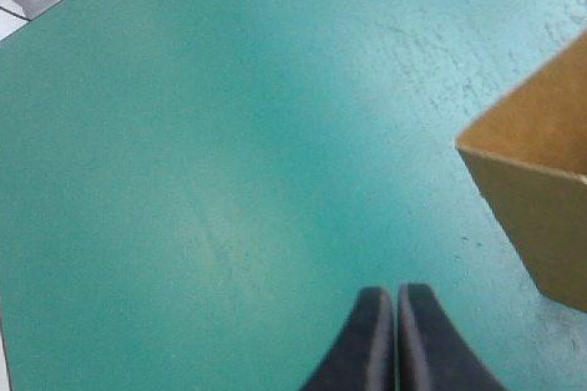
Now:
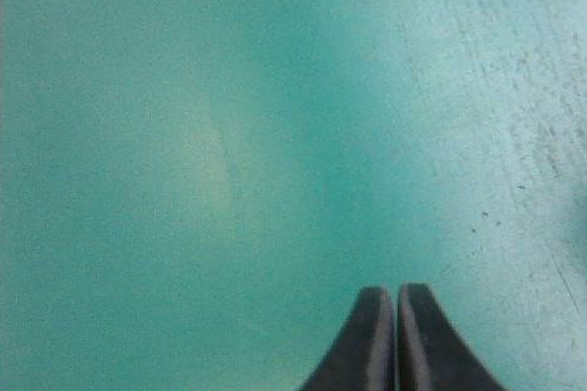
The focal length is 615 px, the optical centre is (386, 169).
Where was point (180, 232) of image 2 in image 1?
[180, 321]
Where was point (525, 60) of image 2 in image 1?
[469, 85]
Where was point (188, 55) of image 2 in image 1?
[157, 150]
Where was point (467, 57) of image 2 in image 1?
[416, 95]
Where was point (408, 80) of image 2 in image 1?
[366, 128]
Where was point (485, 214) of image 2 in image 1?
[464, 239]
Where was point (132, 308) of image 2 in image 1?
out of view
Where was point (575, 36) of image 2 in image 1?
[510, 53]
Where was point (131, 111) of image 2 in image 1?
[113, 215]
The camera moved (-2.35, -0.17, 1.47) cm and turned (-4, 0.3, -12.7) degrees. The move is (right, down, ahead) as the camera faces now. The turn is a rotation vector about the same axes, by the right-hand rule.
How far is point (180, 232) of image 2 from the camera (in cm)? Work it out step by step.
Match in image 1: (180, 321)
Lens distortion: small
Without the rotation = (180, 321) rotated by (4, -0.3, 12.7) degrees = (156, 228)
Parallax in x = 156 - 180 = -24 px
Pixels from centre = 156 - 386 = -230 px
Depth = (focal length * move right - pixels from centre * move ahead) / parallax = (615 * (-2.35) - (-230) * 1.47) / (-24) = (-1445.25 - (-338.1)) / (-24) = -1107.15 / (-24) = 46.1 cm
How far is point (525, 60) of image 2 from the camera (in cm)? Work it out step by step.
Match in image 1: (469, 85)
Lens distortion: small
Without the rotation = (469, 85) rotated by (4, -0.3, 12.7) degrees = (488, 61)
Parallax in x = 488 - 525 = -37 px
Pixels from centre = 488 - 386 = 102 px
Depth = (focal length * move right - pixels from centre * move ahead) / parallax = (615 * (-2.35) - 102 * 1.47) / (-37) = (-1445.25 - 149.94) / (-37) = -1595.19 / (-37) = 43.1 cm
